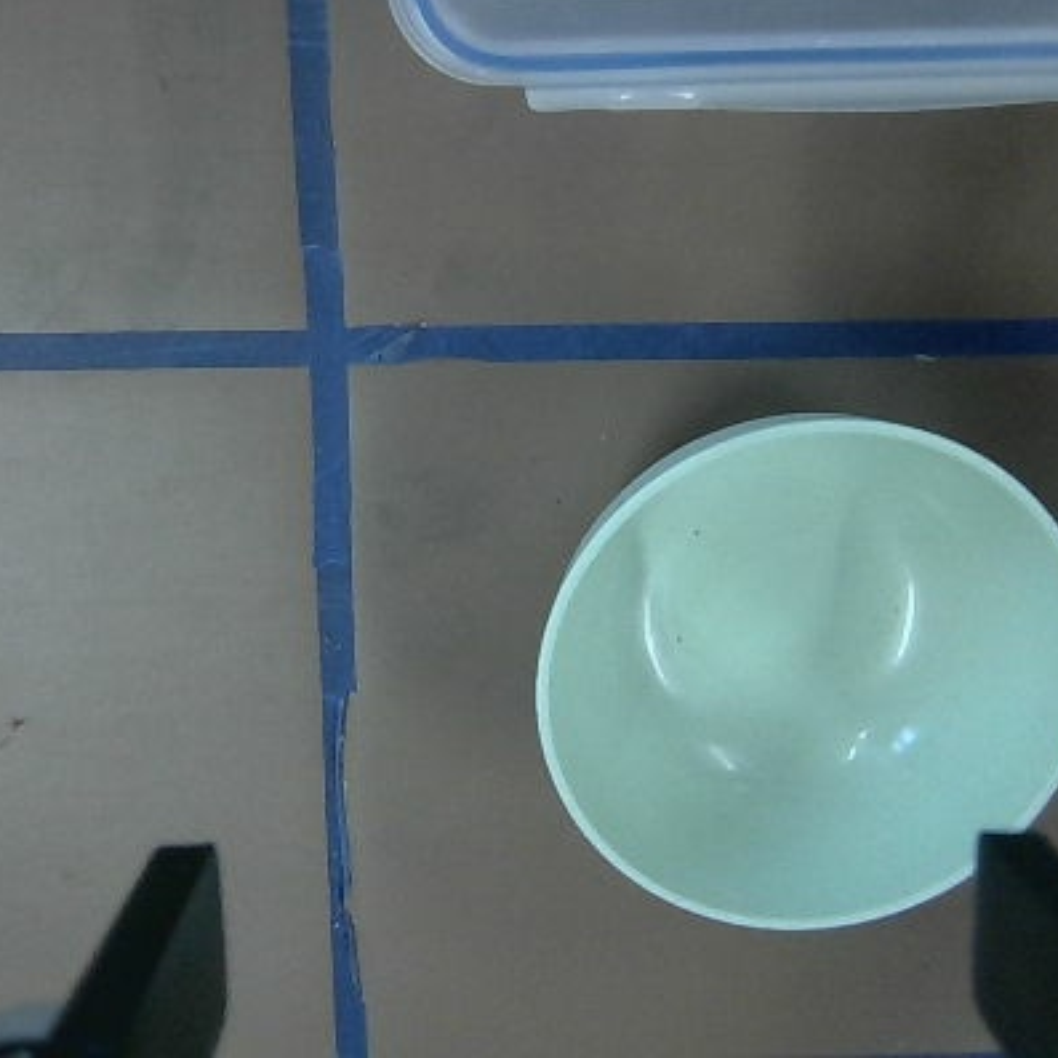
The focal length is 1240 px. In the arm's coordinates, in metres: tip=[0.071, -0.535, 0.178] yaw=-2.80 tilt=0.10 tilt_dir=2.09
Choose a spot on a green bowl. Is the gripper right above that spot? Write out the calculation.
Green bowl: at (816, 678)
Spot straight below the gripper: (530, 485)
Error right in the image ≈ 0.080 m
Error up in the image ≈ -0.058 m
Image right, in the arm's axes = (cos(yaw), sin(yaw)) = (cos(-2.80), sin(-2.80)) = (-0.942, -0.335)
Image up, in the arm's axes = (-sin(yaw), cos(yaw)) = (0.335, -0.942)
Move = error right * image right + error up * image up = 0.080 * (-0.942, -0.335) + (-0.058) * (0.335, -0.942) = (-0.095, 0.028) m
New position = tip + move = (0.071, -0.535) + (-0.095, 0.028) = (-0.024, -0.507) m
Distance to move = sqrt((-0.095)^2 + 0.028^2) = 0.099 m
Lined up (within 0.02 m)? 0.099 >= 0.02, so no
